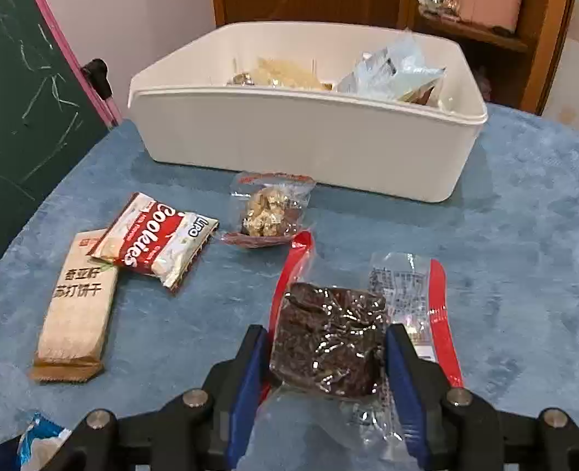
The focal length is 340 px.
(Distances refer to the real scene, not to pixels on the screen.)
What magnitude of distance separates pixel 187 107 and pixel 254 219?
4.67 inches

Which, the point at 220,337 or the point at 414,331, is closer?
the point at 414,331

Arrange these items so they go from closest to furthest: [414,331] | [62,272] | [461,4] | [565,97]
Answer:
[414,331] → [62,272] → [565,97] → [461,4]

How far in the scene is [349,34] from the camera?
1.228 ft

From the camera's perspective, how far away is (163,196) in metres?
0.284

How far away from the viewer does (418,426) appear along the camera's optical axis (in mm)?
66

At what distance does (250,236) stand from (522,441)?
18.3 cm

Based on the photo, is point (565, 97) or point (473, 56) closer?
point (565, 97)

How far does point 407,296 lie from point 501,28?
97.2cm

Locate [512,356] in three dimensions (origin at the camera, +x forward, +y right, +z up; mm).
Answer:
(162, 134, -74)

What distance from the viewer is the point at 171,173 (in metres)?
0.306

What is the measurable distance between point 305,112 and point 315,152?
35 mm

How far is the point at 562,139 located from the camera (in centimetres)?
33.5

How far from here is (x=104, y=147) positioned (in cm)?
36.1

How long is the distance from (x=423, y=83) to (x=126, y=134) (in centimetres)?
34.3

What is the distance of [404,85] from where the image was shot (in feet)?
0.778

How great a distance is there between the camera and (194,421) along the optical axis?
68 millimetres

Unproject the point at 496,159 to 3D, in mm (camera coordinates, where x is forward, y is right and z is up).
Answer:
(298, 215, 82)

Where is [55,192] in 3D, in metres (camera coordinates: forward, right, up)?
(0.310, -0.265, 0.049)

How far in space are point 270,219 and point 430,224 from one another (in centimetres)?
12.2

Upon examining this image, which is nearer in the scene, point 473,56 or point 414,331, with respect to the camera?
point 414,331

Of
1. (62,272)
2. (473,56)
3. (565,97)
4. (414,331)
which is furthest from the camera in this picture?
(473,56)

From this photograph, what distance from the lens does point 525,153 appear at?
1.009 feet
